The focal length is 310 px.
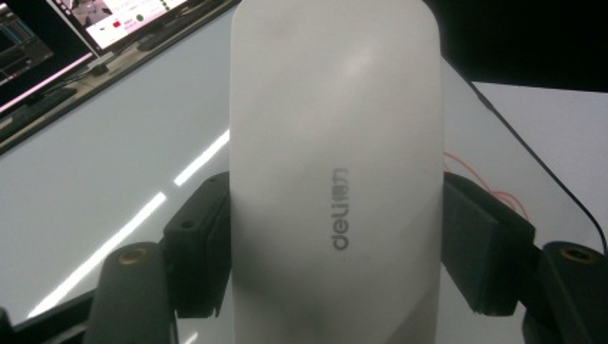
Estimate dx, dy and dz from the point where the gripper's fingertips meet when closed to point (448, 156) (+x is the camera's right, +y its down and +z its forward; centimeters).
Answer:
(8.3, -1.7, 8.6)

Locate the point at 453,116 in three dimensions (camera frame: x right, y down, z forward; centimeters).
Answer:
(10.0, -3.7, 20.8)

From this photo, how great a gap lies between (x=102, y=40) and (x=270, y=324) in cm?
181.1

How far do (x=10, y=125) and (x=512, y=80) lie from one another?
1742mm

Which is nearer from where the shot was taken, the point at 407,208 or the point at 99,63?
the point at 407,208

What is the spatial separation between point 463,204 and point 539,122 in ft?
1.217

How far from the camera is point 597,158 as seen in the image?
12.00 inches

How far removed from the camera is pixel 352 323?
0.285 ft

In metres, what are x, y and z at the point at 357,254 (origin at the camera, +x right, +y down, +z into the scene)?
(0.015, 0.023, 0.086)

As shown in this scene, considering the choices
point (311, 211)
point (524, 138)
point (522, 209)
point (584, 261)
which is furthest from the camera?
point (524, 138)

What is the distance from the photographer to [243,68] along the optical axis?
0.089m

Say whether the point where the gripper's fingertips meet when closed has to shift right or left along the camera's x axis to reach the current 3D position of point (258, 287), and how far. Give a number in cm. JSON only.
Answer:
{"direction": "left", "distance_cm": 2.2}

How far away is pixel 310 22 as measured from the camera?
9.1 cm

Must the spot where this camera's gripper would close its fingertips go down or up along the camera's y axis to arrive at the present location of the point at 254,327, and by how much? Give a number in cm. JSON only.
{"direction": "down", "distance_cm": 3.7}

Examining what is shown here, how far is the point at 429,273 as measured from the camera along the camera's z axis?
89 millimetres

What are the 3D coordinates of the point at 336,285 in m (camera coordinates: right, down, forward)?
(0.009, 0.032, 0.086)

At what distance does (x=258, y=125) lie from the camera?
8.7 centimetres

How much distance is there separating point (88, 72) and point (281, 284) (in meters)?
1.801

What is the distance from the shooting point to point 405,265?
0.087m

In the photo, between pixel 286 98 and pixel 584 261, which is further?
pixel 286 98

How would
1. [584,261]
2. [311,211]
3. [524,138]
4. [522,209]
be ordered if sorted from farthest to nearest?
1. [524,138]
2. [522,209]
3. [311,211]
4. [584,261]

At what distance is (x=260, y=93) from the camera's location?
0.088 metres

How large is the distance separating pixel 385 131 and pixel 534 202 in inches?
7.26

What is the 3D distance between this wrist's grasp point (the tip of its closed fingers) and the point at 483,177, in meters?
0.140

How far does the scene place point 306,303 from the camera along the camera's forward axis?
0.087 metres

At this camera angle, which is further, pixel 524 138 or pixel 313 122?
pixel 524 138
